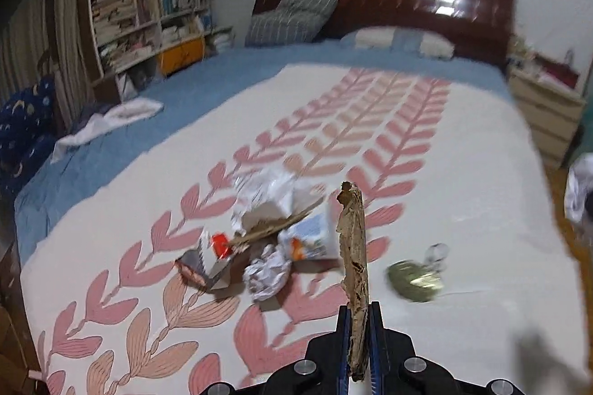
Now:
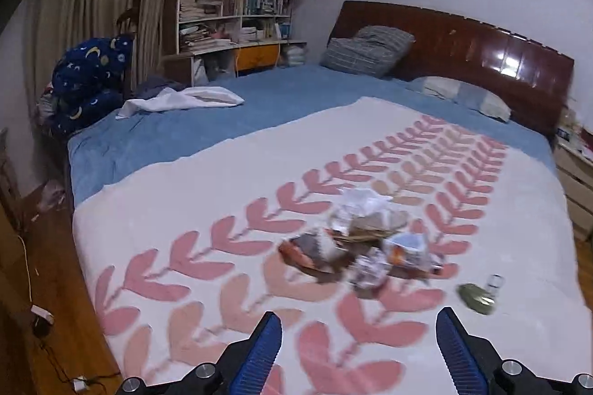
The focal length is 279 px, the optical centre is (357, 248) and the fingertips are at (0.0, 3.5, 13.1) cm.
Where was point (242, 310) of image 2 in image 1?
[145, 352]
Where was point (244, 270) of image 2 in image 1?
[146, 304]
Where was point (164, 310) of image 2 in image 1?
[83, 368]
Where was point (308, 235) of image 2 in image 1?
[193, 250]
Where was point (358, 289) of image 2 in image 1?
[257, 301]
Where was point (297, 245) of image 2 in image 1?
[184, 265]
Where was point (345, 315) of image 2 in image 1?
[243, 339]
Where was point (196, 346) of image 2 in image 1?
out of view
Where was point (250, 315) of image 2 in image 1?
[152, 356]
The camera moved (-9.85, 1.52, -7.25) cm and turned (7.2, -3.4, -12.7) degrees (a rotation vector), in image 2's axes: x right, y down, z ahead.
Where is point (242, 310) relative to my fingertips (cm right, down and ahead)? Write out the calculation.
Match in image 1: (145, 352)
Lens distortion: too large to triangulate
Estimated depth ≈ 28.0 cm
Right of the camera ≈ -12.5 cm
Down from the camera ≈ 6.7 cm
From the fingertips = (right, down, depth) - fingertips = (-12.5, 6.7, 28.0) - (0.0, 3.5, 13.1) = (-12.5, 3.2, 14.9) cm
Between the fingers? no
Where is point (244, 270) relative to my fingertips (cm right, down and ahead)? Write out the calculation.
Match in image 1: (146, 304)
Lens distortion: too large to triangulate
Estimated depth ≈ 33.0 cm
Right of the camera ≈ -14.2 cm
Down from the camera ≈ 2.7 cm
From the fingertips = (right, down, depth) - fingertips = (-14.2, 2.7, 33.0) - (0.0, 3.5, 13.1) = (-14.2, -0.8, 19.9) cm
Between the fingers? no
